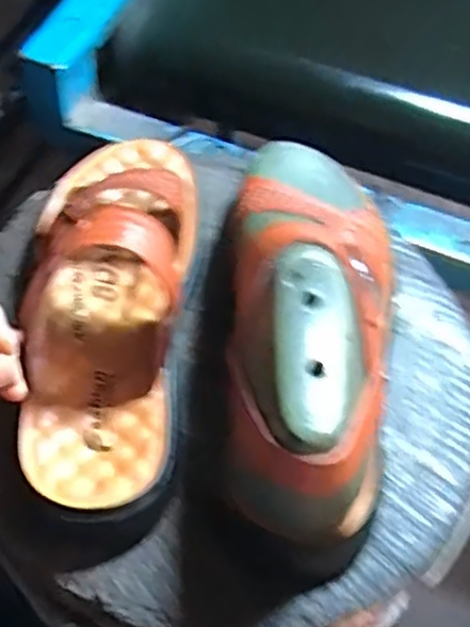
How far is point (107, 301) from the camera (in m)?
0.390
